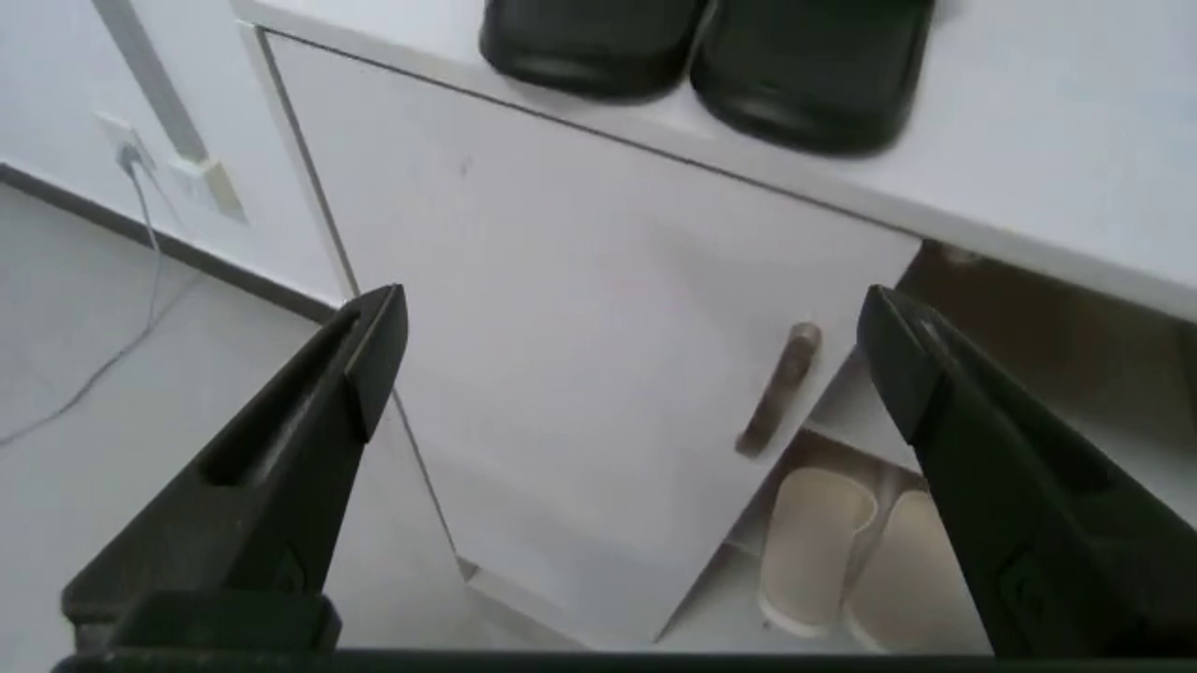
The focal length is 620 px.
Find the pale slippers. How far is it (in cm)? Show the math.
Location: (822, 550)
Edge pixels: (779, 627), (838, 473)
Span in the image = sqrt((838 - 779)^2 + (627 - 473)^2) = 165 px
True span: about 15.2 cm
Distance from the camera = focal length * true span / span in the image = 620 * 15.2 / 165 = 57.1 cm
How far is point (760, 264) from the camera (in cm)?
23.7
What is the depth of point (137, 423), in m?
0.985
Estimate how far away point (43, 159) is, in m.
1.124
